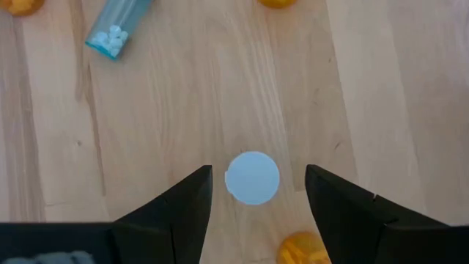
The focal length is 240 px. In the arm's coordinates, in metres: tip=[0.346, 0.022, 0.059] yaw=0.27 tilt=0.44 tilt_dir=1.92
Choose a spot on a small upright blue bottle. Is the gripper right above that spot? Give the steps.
Small upright blue bottle: at (252, 177)
Spot straight below the gripper: (257, 171)
Offset right in the picture ≈ -0.003 m
Offset up in the picture ≈ -0.002 m
Picture right, in the arm's axes = (cos(yaw), sin(yaw)) = (cos(0.27), sin(0.27)) = (0.964, 0.267)
Picture up, in the arm's axes = (-sin(yaw), cos(yaw)) = (-0.267, 0.964)
Move = offset right × picture right + offset up × picture up = -0.003 × (0.964, 0.267) + (-0.002) × (-0.267, 0.964) = (-0.002, -0.003) m
New position = tip + move = (0.346, 0.022) + (-0.002, -0.003) = (0.344, 0.019) m
Distance to move = √((-0.002)² + (-0.003)²) = 0.004 m
Lined up (within 0.02 m)? 0.004 < 0.02, so yes
